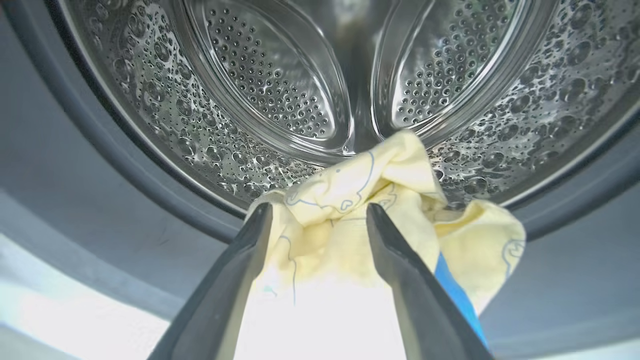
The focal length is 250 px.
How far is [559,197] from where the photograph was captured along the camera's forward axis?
0.141 meters

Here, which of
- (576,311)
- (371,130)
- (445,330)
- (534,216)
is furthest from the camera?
(371,130)

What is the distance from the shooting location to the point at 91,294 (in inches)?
4.46

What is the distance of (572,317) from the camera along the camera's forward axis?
0.104 meters

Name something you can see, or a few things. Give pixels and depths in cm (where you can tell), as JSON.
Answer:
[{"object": "matt grey rubber gasket", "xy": [75, 140], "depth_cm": 11.3}, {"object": "clothes", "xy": [340, 200]}, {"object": "drum", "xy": [280, 95]}]

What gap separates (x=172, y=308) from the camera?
120mm

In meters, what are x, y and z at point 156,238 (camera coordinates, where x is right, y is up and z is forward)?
(-0.093, -0.037, 0.136)

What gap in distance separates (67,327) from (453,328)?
8.50 inches

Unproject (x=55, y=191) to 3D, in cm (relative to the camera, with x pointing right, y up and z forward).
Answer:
(-11.2, -0.8, 9.7)

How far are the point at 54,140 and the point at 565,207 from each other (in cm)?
26.5

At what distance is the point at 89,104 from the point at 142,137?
0.035 meters

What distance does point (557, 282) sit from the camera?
11.6cm

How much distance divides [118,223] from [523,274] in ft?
0.716

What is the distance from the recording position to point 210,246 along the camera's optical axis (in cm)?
16.3

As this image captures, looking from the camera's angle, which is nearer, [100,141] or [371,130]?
[100,141]

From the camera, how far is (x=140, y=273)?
4.54 inches

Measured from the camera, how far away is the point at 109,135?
133 mm

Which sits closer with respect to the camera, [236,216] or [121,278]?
[121,278]
